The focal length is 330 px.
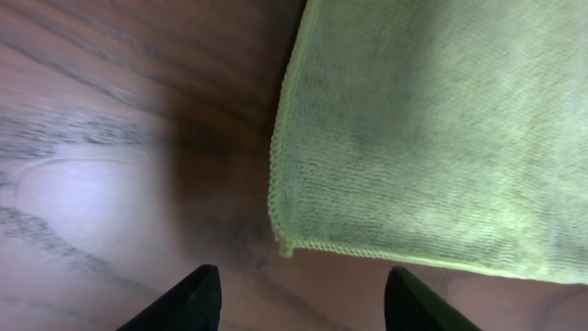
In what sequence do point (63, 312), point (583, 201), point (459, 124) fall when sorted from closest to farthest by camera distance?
1. point (63, 312)
2. point (459, 124)
3. point (583, 201)

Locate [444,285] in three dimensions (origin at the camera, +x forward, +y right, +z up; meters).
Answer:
(0.175, 0.080, -0.064)

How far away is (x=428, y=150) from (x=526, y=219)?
0.243 ft

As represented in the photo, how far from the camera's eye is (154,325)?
61 mm

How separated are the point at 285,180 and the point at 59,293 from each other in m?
0.09

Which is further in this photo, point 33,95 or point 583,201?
point 583,201

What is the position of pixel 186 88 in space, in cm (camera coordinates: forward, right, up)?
(11.1, -3.6, 2.6)

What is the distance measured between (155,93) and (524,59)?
155 millimetres

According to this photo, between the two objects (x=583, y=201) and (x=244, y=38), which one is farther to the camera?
(x=583, y=201)

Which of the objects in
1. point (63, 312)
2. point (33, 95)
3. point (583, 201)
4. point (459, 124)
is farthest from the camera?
point (583, 201)

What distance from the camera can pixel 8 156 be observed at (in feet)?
0.34

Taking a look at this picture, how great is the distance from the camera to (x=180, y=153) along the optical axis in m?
0.12

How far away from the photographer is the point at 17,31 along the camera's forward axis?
0.09 m

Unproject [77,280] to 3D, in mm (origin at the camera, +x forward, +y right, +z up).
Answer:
(119, -77, -41)

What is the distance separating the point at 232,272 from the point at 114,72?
0.09m

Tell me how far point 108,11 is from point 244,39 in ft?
0.13

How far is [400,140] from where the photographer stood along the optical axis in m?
0.14

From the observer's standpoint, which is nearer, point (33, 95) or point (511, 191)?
point (33, 95)

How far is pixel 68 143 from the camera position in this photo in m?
0.11

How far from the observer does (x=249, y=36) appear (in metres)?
0.11

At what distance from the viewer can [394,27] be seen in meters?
0.12

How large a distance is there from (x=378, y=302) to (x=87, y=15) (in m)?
0.17

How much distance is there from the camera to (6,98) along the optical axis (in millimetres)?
98
